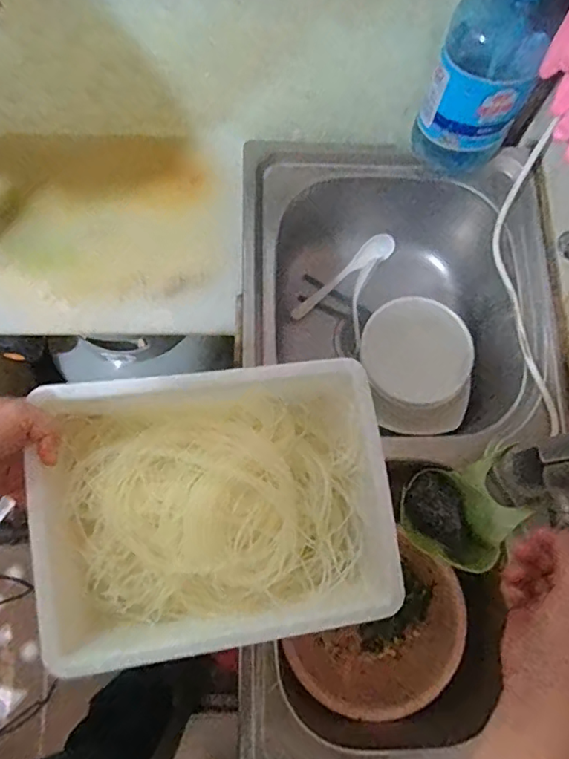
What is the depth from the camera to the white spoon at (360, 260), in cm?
84.2
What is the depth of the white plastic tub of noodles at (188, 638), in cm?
51.2
